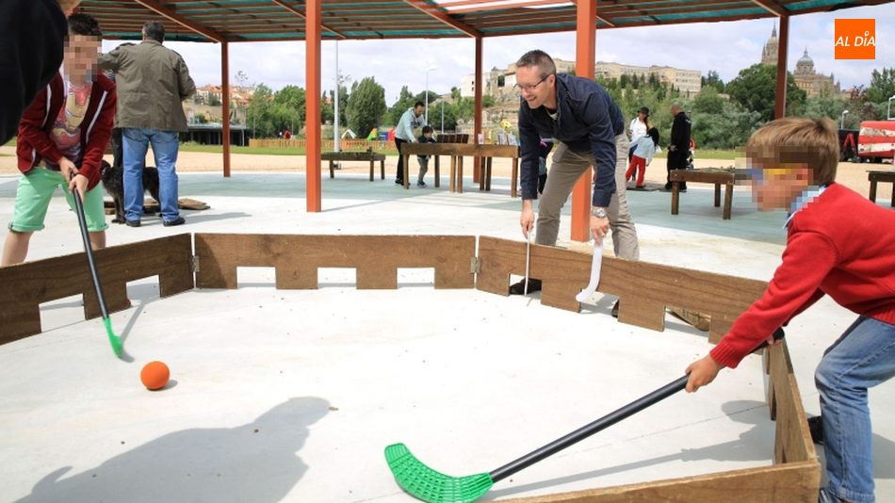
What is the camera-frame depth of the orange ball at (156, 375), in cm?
324.8
